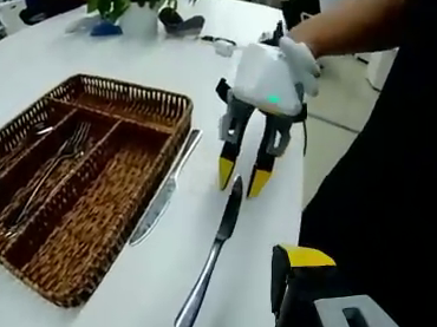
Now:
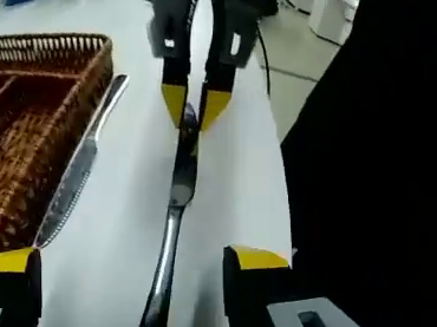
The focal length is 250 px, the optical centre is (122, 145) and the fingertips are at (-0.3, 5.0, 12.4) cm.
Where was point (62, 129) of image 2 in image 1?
[157, 169]
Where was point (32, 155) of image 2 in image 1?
[138, 185]
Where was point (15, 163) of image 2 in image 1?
[117, 186]
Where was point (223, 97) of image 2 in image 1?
[265, 175]
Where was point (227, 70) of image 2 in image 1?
[269, 158]
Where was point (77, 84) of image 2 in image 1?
[169, 138]
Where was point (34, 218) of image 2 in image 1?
[131, 226]
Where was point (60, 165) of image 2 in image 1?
[150, 194]
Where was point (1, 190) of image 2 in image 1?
[107, 203]
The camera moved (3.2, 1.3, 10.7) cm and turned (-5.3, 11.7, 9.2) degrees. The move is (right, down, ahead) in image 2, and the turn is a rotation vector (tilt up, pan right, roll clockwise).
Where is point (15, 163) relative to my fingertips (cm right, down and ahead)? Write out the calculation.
Same point in image 1: (117, 186)
Lens distortion: too large to triangulate
Depth ≈ 21.7 cm
Right of the camera ≈ -9.9 cm
Down from the camera ≈ 1.7 cm
Offset = (right, down, depth) - fingertips = (-9.9, 1.7, 21.7) - (-0.3, 5.0, 12.4) = (-9.6, -3.3, 9.3) cm
Is that point where the fingertips would close? no
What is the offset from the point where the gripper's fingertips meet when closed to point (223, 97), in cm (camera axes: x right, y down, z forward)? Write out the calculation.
Same point in image 1: (265, 175)
Lens distortion: too large to triangulate
Depth ≈ 19.2 cm
Right of the camera ≈ 8.4 cm
Down from the camera ≈ -4.0 cm
Offset = (right, down, depth) - fingertips = (8.4, -4.0, 19.2) - (-0.3, 5.0, 12.4) = (8.7, -9.0, 6.8) cm
Is that point where the fingertips would close? no
